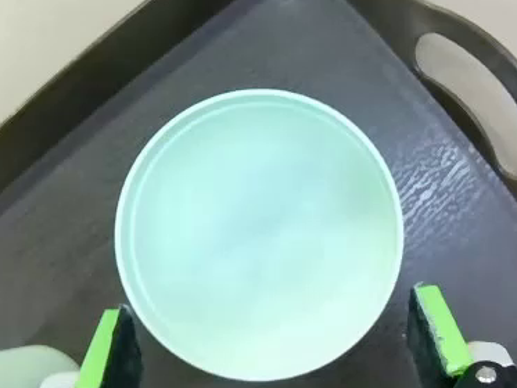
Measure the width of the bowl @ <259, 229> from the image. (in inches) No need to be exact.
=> 4 inches
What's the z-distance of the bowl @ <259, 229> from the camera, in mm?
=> 232 millimeters
